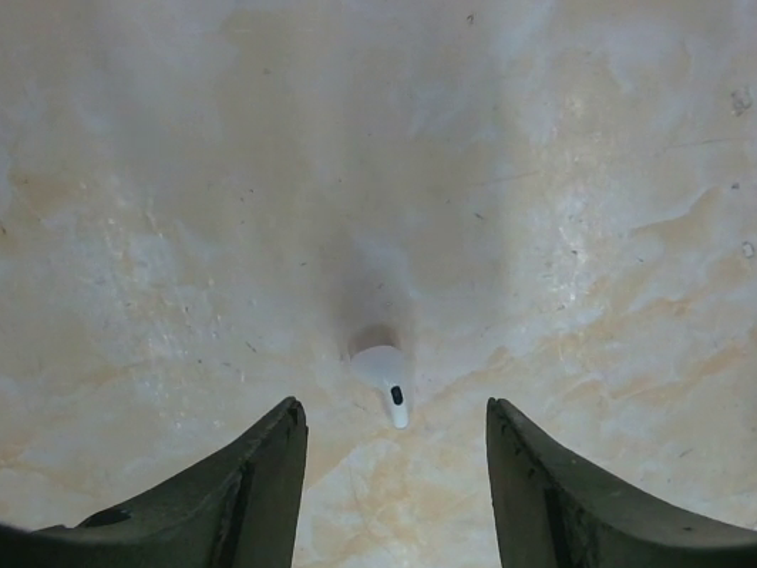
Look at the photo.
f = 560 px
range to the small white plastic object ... 181 mm
